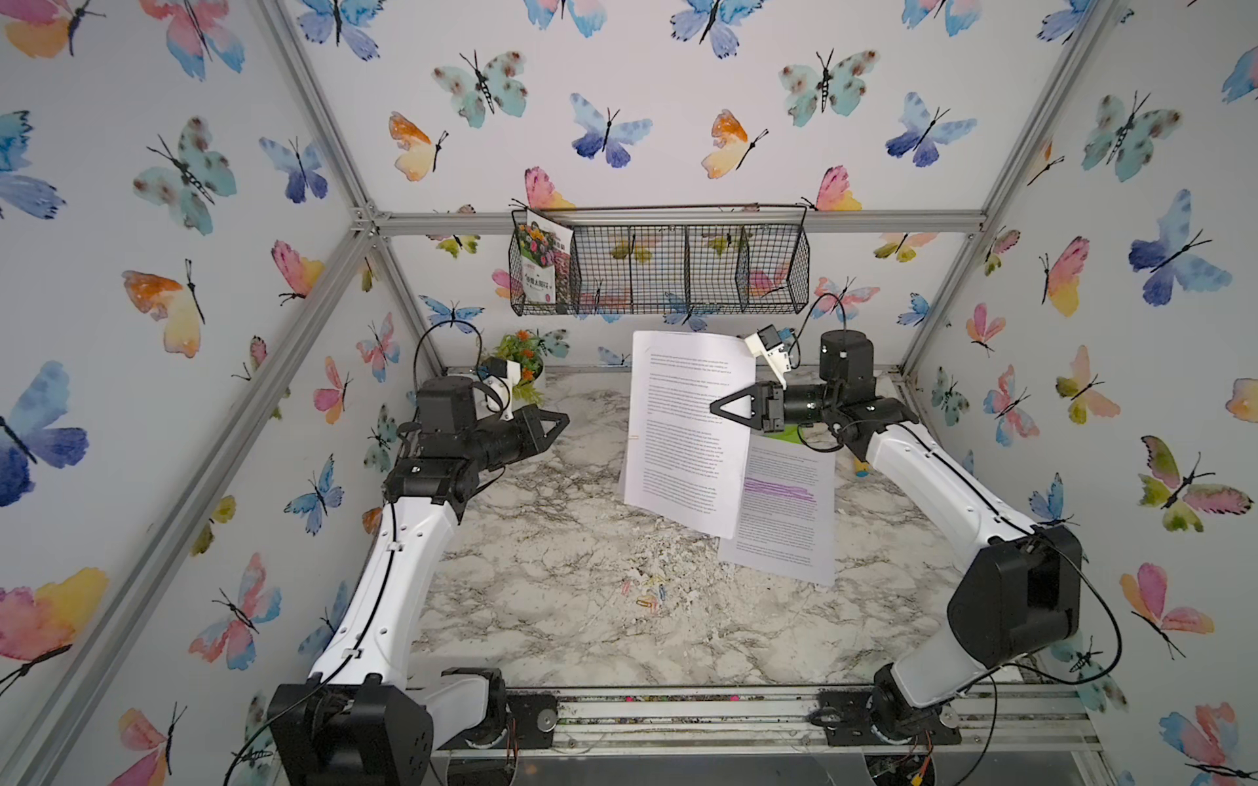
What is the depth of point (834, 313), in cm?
115.3
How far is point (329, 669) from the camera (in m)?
0.398
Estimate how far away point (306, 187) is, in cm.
81.5
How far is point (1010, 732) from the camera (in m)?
0.749
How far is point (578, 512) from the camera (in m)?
0.989
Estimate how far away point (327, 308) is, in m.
0.812
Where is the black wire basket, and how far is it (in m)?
(717, 258), 1.007 m
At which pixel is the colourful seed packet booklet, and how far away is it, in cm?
(545, 245), 88.8 cm
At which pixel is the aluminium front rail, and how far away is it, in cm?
(1034, 714), 76.6 cm
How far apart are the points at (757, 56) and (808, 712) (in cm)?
102.2
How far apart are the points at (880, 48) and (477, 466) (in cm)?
86.0
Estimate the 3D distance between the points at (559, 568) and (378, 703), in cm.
53.5
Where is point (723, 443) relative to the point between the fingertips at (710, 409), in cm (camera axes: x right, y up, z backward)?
1.9, -5.1, -0.2
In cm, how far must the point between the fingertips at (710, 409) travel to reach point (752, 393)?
6.7
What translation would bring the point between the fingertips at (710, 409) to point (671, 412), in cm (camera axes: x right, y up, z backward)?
-5.6, -0.5, -5.2
